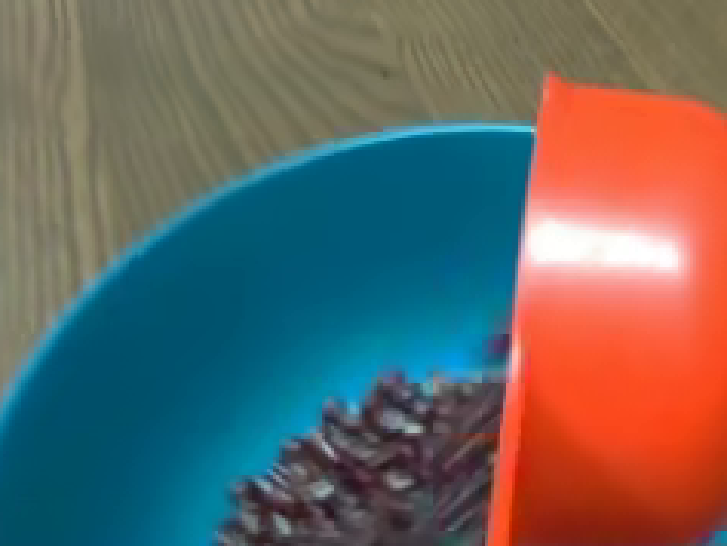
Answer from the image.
* **closer to viewer the red cup at (639,329) vs the point at (210,495):** the red cup at (639,329)
* **the point at (492,93) distance from viewpoint:** 40 cm
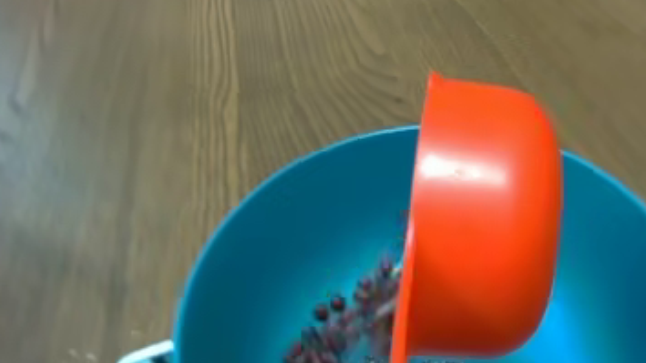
* **closer to viewer the scoop at (484,225) vs the bowl at (635,314):** the scoop
* **the point at (205,190) distance from viewpoint:** 40 cm
